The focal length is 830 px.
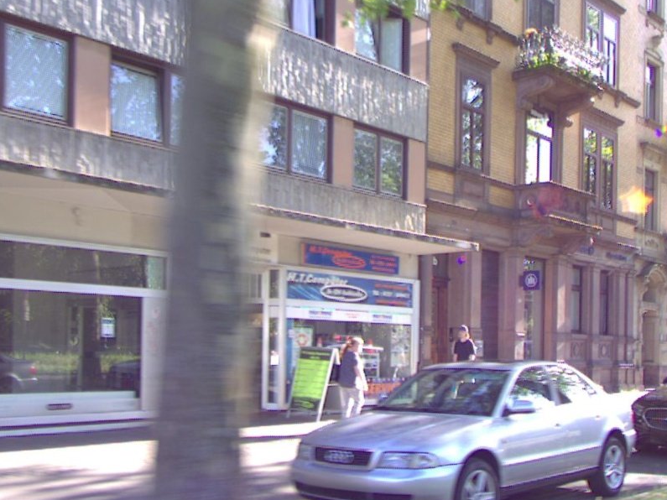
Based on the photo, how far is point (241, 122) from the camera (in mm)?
2292

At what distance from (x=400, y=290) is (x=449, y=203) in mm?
2759

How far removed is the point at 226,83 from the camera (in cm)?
227

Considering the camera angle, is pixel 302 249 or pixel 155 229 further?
pixel 302 249

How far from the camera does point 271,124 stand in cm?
243

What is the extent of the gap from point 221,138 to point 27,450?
9.40 meters

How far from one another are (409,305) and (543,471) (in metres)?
11.5

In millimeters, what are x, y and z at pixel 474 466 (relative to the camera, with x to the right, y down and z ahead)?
(1156, 1711, 6732)

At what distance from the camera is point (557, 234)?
2421 centimetres

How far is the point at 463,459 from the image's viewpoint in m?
6.76

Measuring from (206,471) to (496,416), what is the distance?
150 inches

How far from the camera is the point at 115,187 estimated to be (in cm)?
1208

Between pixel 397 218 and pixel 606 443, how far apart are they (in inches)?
425

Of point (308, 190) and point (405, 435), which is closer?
point (405, 435)

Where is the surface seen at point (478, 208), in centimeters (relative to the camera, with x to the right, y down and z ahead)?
(365, -97, 2132)

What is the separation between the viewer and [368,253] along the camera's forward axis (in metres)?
18.1

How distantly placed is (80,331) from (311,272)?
5.46 meters

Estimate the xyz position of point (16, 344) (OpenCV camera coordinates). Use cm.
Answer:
(-665, 191, 1720)

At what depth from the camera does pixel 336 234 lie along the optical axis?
16902mm

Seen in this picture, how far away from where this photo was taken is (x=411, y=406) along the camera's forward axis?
7625 mm

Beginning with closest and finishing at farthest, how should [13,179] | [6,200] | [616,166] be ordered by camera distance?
[13,179] < [6,200] < [616,166]

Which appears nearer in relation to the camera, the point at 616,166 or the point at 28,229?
the point at 28,229

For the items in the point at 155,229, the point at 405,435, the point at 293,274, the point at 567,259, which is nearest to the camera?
the point at 405,435
